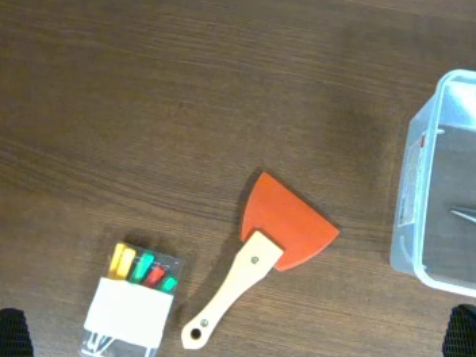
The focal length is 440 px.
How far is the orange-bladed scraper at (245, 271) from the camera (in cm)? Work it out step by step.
True span ≈ 18.0 cm
Endpoints: (185, 348), (302, 200)
Apparent span = √((302 - 185)² + (348 - 200)²) = 189 px
Depth = focal length × true span / apparent span = 440 × 18.0 / 189 = 41.9 cm
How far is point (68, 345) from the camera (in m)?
0.425
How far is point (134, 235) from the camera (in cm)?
44.6
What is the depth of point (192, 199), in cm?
45.2
